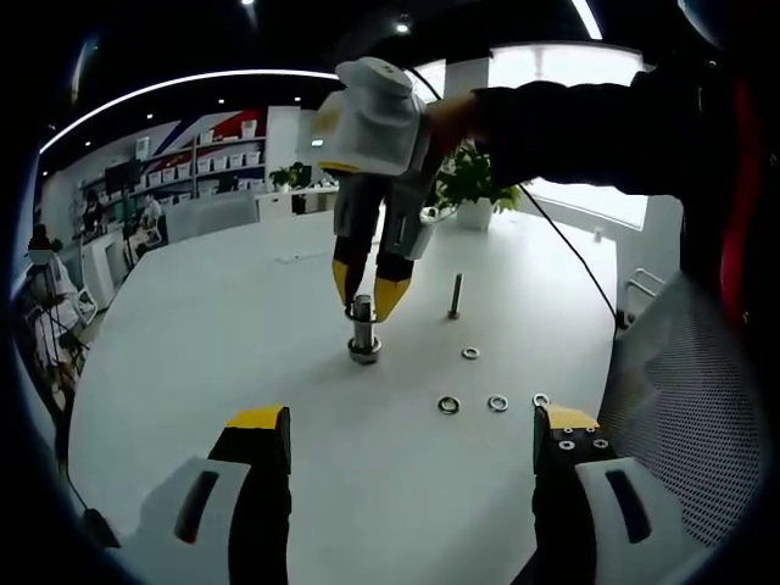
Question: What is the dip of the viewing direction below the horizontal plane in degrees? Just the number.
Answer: 26

